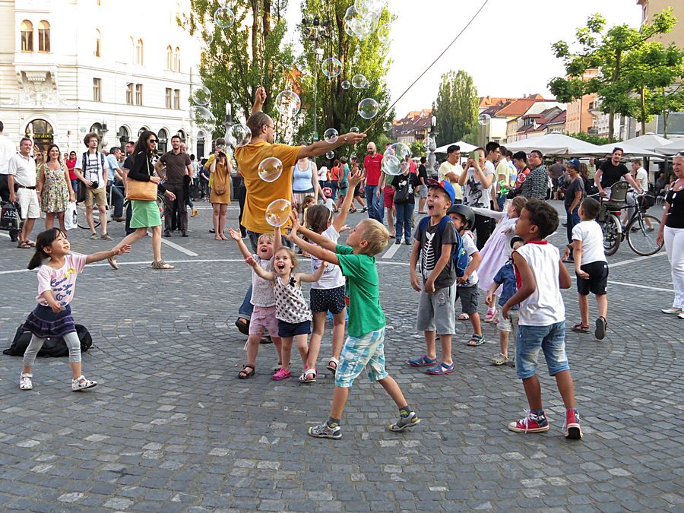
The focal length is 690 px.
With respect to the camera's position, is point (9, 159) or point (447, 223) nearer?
point (447, 223)

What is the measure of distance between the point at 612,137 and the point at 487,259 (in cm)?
3381

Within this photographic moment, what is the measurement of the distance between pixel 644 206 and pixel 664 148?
46.8ft

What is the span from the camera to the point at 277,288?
5.21 meters

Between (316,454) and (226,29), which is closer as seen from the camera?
(316,454)

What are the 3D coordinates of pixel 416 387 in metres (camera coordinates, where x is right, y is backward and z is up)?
(0.55, -5.14, -0.97)

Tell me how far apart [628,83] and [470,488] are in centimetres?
3487

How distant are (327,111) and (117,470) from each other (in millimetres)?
26615

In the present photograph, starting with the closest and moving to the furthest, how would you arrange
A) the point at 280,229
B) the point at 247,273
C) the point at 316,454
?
the point at 316,454
the point at 280,229
the point at 247,273

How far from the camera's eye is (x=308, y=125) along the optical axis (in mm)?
29469

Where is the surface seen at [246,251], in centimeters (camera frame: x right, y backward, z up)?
(-65, -472, 3)

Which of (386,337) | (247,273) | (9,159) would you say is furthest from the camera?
(9,159)

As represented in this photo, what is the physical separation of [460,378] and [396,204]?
29.6ft

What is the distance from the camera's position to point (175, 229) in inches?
620

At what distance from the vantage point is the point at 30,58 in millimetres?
47344

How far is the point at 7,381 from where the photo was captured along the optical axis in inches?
200

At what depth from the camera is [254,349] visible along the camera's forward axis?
5309 millimetres

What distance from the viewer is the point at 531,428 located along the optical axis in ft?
14.2

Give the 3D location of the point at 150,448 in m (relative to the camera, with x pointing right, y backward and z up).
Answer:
(-1.10, -3.96, -1.10)

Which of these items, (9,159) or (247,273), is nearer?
(247,273)

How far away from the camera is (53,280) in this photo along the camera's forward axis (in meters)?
4.91

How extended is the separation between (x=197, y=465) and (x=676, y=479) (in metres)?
2.59

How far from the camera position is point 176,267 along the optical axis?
34.8 feet
